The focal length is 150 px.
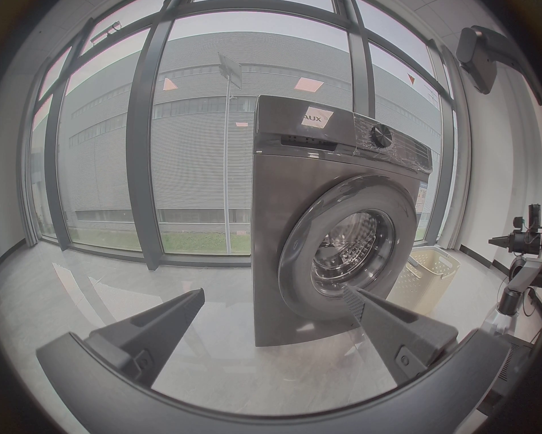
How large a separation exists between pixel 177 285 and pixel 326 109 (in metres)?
1.091

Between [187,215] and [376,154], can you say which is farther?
[187,215]

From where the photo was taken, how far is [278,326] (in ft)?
1.451

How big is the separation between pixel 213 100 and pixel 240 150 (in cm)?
37.1

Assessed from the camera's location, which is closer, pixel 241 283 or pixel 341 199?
pixel 341 199

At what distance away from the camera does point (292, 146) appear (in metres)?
0.267

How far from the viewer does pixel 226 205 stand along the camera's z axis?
3.119ft

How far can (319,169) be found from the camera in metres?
0.289

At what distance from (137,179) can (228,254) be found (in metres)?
0.804

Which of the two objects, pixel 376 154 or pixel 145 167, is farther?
pixel 145 167

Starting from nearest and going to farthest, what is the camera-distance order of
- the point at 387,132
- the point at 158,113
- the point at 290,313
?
the point at 387,132
the point at 290,313
the point at 158,113

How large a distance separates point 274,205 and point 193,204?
81.3 cm

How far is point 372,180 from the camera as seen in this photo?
0.315 m

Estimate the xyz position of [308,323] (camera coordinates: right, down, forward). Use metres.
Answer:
(0.136, 0.387, 0.460)

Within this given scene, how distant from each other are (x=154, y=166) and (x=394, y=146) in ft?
3.996

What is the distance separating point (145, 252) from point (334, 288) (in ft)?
3.733

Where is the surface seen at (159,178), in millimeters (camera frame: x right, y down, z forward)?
(-746, -260, 827)

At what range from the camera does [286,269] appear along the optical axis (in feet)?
1.036

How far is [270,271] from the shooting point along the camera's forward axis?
13.97 inches

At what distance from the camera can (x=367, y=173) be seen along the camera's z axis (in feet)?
1.002

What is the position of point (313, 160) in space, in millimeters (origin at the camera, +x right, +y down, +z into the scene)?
(86, -114, 281)

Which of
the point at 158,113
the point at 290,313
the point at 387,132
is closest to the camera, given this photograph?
the point at 387,132

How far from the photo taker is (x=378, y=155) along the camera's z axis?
28.7 centimetres
